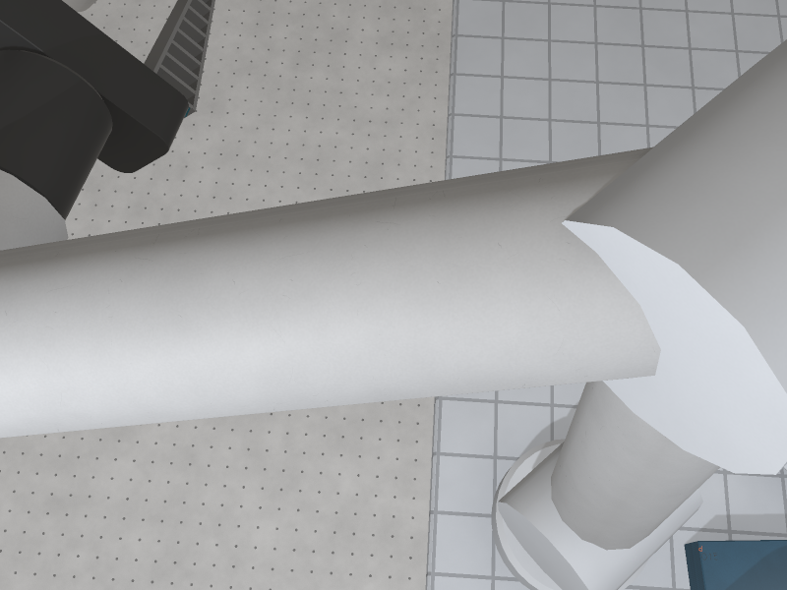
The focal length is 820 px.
[INFO] camera-to-point (523, 581) distance (millimeters): 567
[INFO] farther one between point (777, 579) and point (219, 410): point (777, 579)
[INFO] point (533, 474) distance to camera (millimeters): 506
[INFO] more remote of point (65, 554) and point (655, 511): point (65, 554)
[INFO] point (493, 530) z distance from camera (millimeters): 588
[INFO] point (777, 579) to point (523, 581) straight line (millimeters): 171
[INFO] 3D distance between point (493, 530) and point (65, 554) (millimeters): 830
[INFO] point (219, 410) ↔ point (655, 511) distance (millimeters): 227
